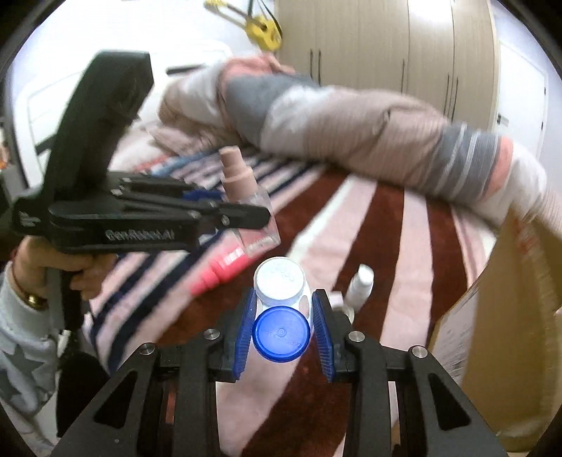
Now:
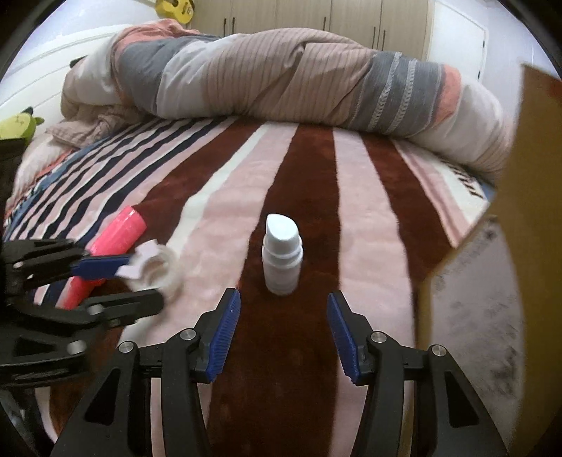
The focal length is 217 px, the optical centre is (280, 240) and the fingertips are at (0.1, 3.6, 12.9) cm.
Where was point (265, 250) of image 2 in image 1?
[352, 286]
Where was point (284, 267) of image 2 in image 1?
[360, 297]
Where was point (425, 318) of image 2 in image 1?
[433, 341]
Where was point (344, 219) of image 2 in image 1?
[398, 271]
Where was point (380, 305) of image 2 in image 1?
[408, 330]
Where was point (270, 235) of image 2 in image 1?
[358, 278]
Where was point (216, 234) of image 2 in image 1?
[317, 267]
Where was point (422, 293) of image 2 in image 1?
[435, 326]
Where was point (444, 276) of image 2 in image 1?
[448, 315]
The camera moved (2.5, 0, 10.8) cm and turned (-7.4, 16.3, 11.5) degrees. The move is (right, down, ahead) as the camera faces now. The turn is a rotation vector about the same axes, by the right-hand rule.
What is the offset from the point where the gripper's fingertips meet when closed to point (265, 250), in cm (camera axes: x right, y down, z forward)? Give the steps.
Same point in image 1: (352, 286)
Lens distortion: too large to triangulate
Estimated depth ≈ 12.4 cm
Right of the camera = (x − centre x) × depth / focal length = (265 − 280) × 12.4 / 217 = -0.9 cm
Down from the camera = (y − centre y) × depth / focal length = (250 − 240) × 12.4 / 217 = 0.6 cm
Offset = (right, down, depth) − fingertips = (-0.9, 0.6, 12.4) − (0.1, 3.6, 12.9) = (-1.0, -3.0, -0.5) cm
Would closing now pinch that exact spot? no
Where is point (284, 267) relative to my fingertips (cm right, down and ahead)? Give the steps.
Same point in image 1: (360, 297)
Lens distortion: too large to triangulate
Estimated depth ≈ 12.4 cm
Right of the camera = (x − centre x) × depth / focal length = (284 − 280) × 12.4 / 217 = 0.2 cm
Down from the camera = (y − centre y) × depth / focal length = (267 − 240) × 12.4 / 217 = 1.5 cm
Offset = (right, down, depth) − fingertips = (0.2, 1.5, 12.4) − (0.1, 3.6, 12.9) = (0.1, -2.1, -0.5) cm
Would closing now pinch that exact spot? no
